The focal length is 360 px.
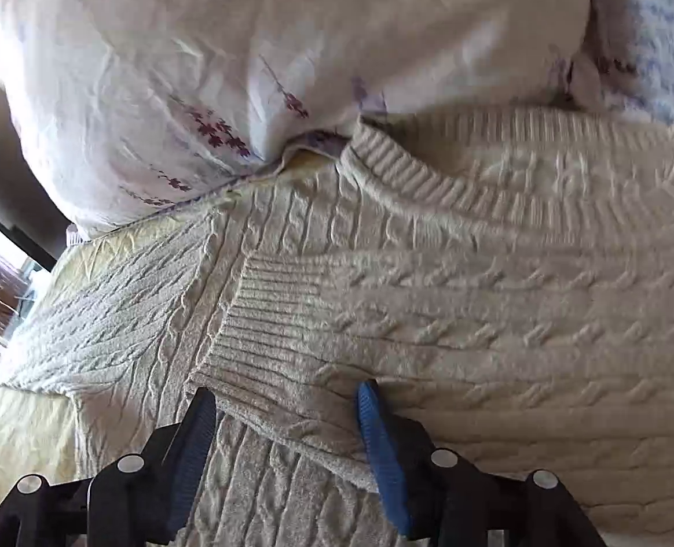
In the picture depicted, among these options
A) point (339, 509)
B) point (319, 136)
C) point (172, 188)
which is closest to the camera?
point (339, 509)

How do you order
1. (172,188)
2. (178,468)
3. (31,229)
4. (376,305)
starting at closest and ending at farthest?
(178,468)
(376,305)
(172,188)
(31,229)

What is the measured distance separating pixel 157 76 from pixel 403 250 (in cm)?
16.0

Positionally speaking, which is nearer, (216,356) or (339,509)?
(339,509)

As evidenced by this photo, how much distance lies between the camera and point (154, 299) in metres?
0.213

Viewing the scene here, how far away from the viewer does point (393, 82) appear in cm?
16.4

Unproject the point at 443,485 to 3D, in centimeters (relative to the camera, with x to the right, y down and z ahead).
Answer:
(2.5, 4.6, 6.7)

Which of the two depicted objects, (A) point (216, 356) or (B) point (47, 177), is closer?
(A) point (216, 356)

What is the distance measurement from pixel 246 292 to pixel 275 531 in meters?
0.116

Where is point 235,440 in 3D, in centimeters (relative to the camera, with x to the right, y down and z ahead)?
(-4.0, 6.8, 12.9)

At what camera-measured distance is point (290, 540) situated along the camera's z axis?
96mm

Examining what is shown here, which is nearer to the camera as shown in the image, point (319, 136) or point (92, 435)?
point (92, 435)

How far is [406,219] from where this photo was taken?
16.9 centimetres

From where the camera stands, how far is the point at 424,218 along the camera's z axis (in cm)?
16.4

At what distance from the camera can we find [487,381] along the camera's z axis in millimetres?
107

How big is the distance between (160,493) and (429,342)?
0.324ft

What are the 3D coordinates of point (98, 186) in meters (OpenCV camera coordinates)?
(-0.191, -0.076, 0.238)

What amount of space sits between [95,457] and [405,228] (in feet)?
0.652

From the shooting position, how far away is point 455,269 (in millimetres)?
141

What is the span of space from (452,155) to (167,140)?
0.566 feet

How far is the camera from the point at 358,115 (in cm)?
18.7

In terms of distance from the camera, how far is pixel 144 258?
0.254 metres

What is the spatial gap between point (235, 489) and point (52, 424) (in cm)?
19.5
